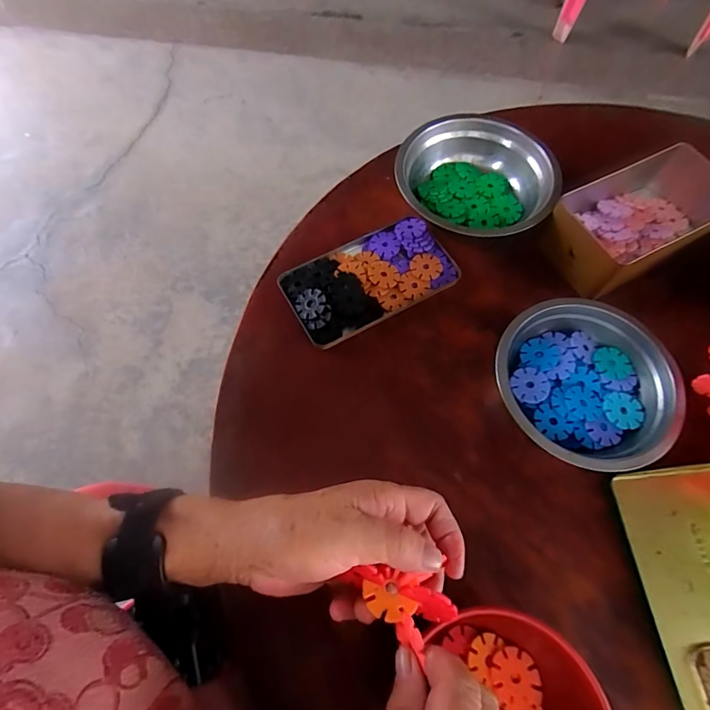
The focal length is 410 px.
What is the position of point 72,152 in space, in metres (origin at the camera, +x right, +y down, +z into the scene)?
(-0.875, -0.629, 1.275)

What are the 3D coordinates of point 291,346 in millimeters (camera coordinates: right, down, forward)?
(-60, -8, 388)

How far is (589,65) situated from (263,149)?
1109mm

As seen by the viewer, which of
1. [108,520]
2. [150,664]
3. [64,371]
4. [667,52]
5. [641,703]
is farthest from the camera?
[667,52]

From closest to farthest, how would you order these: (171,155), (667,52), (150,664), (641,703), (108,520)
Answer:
(150,664)
(108,520)
(641,703)
(171,155)
(667,52)

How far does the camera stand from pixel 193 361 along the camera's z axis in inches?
37.23

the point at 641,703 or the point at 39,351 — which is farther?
the point at 39,351

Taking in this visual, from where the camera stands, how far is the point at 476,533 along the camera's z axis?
322mm

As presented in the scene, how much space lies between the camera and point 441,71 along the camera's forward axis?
1.292 metres

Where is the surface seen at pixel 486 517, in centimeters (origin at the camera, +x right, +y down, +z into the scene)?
(10.5, 13.0, 32.9)

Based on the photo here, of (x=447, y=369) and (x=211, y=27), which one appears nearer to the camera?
(x=447, y=369)

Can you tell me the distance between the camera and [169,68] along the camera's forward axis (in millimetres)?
1279

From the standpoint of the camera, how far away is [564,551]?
32.1cm

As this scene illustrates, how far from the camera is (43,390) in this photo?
0.907 metres

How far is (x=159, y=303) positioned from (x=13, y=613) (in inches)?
36.60

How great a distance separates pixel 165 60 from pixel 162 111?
0.253 meters

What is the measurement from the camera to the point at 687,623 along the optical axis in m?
0.298

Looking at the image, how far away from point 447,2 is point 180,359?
1.467 m

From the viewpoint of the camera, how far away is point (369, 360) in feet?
1.261

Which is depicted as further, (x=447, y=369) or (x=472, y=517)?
(x=447, y=369)

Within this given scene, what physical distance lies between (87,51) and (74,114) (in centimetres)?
25.8

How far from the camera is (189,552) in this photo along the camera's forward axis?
223mm

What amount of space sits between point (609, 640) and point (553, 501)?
0.319 ft
